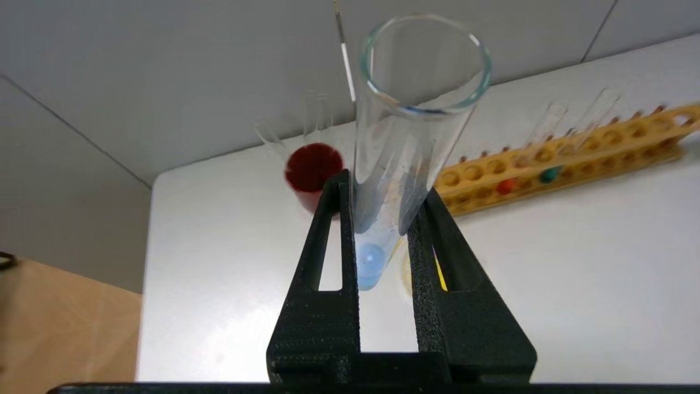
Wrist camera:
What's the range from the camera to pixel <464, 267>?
~3.4 in
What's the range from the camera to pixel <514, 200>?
~19.9 in
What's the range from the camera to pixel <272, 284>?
~20.1 in
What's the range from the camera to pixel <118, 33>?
~16.3 in
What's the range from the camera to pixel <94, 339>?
~53.3 in
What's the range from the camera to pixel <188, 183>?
~24.5 in
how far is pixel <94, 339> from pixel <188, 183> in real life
~45.9 in
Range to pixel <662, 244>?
~17.7 in
